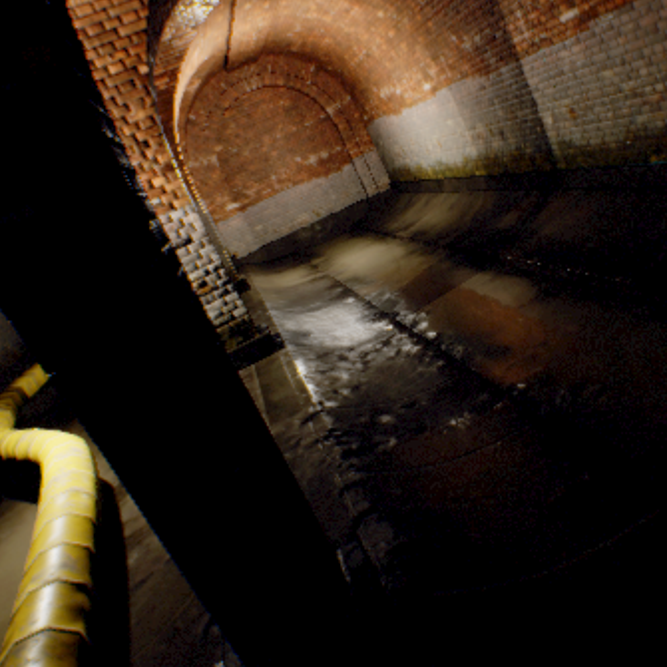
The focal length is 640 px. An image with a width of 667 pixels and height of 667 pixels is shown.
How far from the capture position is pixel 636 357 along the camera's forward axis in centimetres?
443

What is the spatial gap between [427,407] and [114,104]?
13.7 feet

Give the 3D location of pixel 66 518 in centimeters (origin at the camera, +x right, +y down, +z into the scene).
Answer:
(-174, 123, 483)

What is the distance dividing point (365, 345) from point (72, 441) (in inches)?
117

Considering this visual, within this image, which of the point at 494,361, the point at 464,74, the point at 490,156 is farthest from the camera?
the point at 490,156

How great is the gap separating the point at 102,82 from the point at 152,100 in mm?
443

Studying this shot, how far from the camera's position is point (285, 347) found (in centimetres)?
726

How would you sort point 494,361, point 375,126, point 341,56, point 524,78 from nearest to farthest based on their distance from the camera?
1. point 494,361
2. point 524,78
3. point 341,56
4. point 375,126

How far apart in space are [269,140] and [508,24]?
9.76 meters

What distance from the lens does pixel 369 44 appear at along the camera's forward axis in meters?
12.3

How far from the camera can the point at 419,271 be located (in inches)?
382

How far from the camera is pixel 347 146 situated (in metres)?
16.7

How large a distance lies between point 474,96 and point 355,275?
3760 mm

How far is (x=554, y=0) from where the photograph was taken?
6572 mm

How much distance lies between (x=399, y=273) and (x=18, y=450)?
18.0 ft

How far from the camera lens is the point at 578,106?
7.20 m

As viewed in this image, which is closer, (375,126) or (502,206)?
(502,206)

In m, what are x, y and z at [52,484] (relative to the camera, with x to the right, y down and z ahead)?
(-2.13, 1.16, 5.62)

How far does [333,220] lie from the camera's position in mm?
17218

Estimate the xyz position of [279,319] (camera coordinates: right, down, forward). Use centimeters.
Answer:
(-64, -22, 890)

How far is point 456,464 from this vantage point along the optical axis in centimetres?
398

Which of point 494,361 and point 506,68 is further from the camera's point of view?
point 506,68

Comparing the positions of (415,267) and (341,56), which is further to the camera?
(341,56)
